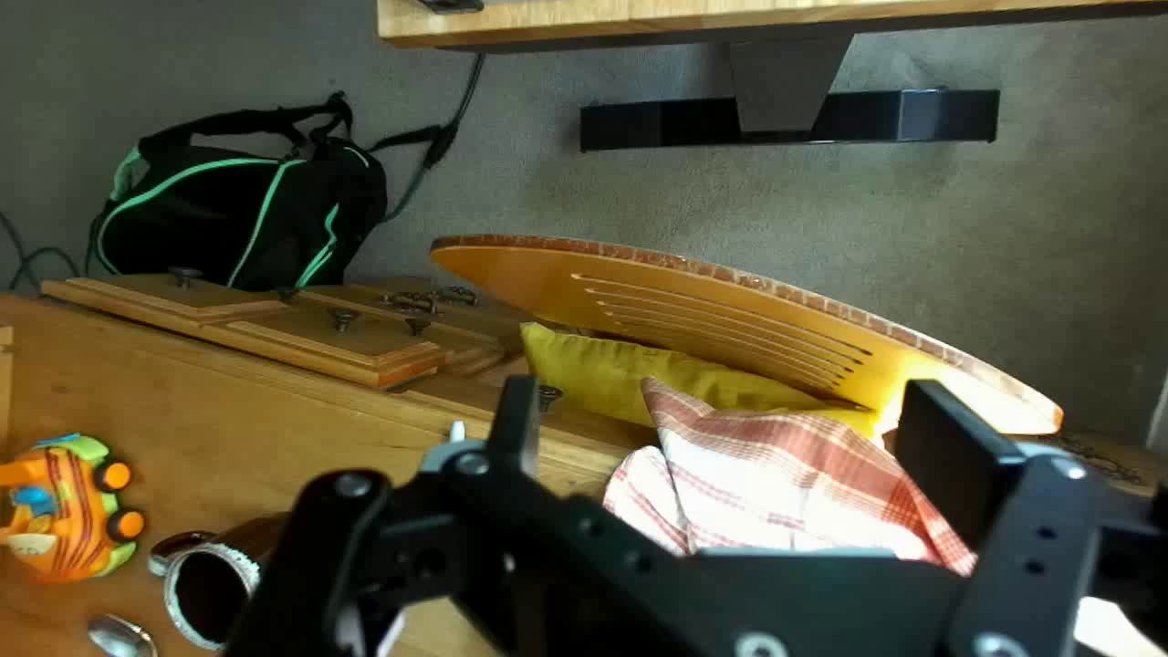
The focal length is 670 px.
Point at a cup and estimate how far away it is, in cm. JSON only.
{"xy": [208, 564], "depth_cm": 48.3}
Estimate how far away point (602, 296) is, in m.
0.51
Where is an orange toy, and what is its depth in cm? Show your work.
Location: (70, 535)
Opposite edges: (52, 439), (82, 578)
Apparent span = sqrt((82 - 52)**2 + (578 - 439)**2) = 142 px
Physical span ~ 11.3 cm
Distance from the camera = focal length * physical span / apparent span = 670 * 11.3 / 142 = 53.3 cm
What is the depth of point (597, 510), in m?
0.10
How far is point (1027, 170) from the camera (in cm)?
101.2
